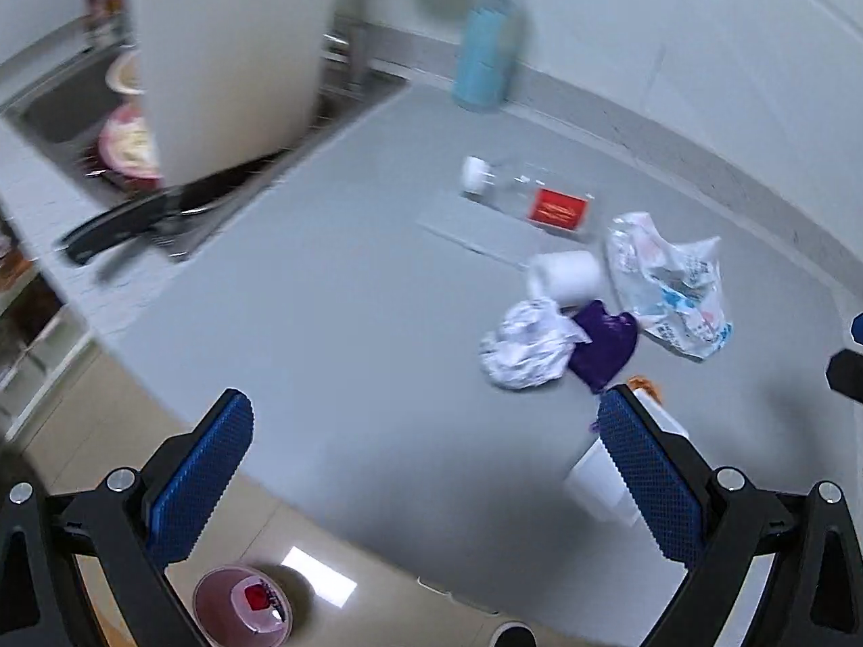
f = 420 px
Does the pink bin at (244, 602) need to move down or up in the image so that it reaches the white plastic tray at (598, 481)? Up
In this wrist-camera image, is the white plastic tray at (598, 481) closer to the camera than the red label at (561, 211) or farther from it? Closer
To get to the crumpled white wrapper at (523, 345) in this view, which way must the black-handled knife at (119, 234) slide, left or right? Right
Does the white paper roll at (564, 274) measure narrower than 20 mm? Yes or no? No
